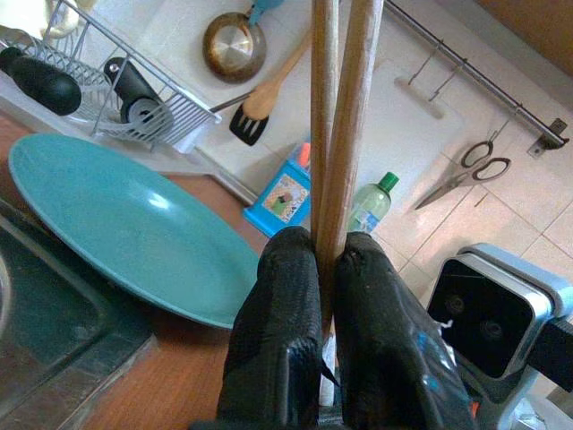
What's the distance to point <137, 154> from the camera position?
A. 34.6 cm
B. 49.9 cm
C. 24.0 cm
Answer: B
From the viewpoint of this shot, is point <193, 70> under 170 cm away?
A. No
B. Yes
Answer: B
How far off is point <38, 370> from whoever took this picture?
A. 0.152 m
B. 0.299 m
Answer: A
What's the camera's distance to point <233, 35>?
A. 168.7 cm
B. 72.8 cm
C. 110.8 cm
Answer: B
